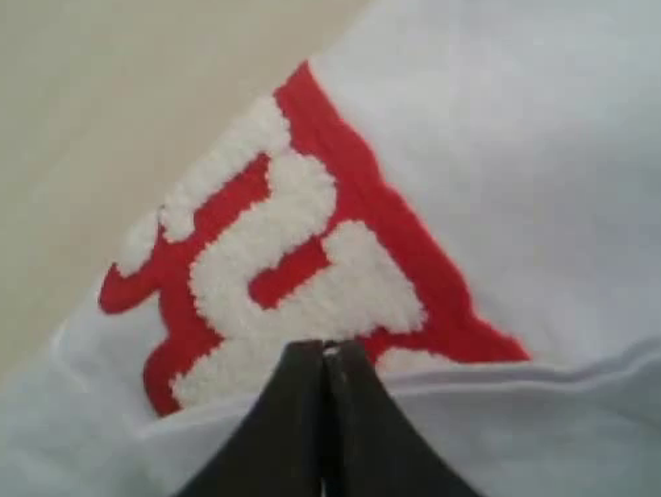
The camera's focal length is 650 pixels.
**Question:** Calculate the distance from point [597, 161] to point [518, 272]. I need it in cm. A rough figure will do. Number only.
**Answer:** 3

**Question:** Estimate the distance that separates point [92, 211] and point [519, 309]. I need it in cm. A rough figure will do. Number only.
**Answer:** 15

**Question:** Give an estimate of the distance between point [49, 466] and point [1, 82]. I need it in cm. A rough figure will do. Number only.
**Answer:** 15

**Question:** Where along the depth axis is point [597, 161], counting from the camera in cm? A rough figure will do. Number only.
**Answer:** 16

